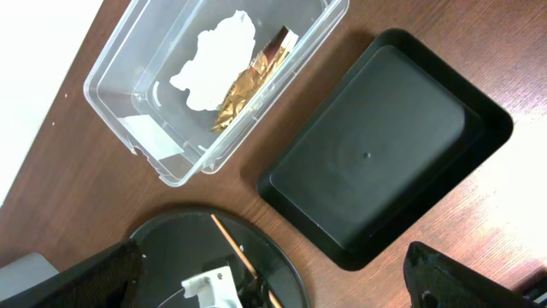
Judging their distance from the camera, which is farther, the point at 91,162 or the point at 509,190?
the point at 91,162

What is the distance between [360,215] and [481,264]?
169 mm

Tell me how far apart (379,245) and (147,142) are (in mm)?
343

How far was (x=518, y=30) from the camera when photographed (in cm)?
32.1

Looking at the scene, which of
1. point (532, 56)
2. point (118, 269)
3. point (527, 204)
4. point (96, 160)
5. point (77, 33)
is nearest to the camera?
point (118, 269)

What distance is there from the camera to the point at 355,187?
393 millimetres

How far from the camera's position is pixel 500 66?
1.085 feet

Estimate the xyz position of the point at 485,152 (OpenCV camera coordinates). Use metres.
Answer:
(0.256, -0.001, 0.329)

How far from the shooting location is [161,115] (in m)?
0.450

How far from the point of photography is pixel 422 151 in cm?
36.3

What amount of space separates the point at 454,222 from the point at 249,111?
31.2cm

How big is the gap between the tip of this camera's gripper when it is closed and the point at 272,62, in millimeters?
307

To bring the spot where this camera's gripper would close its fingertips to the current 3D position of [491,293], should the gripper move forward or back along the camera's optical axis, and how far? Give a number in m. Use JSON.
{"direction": "back", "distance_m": 0.034}

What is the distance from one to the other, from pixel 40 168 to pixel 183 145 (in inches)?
13.24

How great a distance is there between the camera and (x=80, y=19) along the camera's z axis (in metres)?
0.444

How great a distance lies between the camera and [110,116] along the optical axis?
36.1 cm

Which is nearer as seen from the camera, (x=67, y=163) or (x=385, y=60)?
(x=385, y=60)

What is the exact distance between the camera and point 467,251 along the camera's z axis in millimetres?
371

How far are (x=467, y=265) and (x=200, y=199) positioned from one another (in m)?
0.403

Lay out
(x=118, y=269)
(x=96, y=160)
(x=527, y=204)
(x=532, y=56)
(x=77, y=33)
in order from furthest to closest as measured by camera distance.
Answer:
(x=96, y=160) > (x=77, y=33) > (x=527, y=204) > (x=532, y=56) > (x=118, y=269)

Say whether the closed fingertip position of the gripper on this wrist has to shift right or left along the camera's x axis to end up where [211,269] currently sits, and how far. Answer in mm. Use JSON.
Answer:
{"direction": "left", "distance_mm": 74}

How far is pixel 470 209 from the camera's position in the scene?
36.3cm

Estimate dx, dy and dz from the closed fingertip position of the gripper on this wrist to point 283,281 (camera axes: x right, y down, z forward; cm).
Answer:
(2.0, 17.0, 34.8)

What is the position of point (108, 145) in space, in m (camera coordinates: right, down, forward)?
(-0.290, -0.013, 0.493)

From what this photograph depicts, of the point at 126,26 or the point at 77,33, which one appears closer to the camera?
the point at 126,26

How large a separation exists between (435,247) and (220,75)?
376 millimetres

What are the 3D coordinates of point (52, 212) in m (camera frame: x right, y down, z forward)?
(-0.439, 0.119, 0.551)
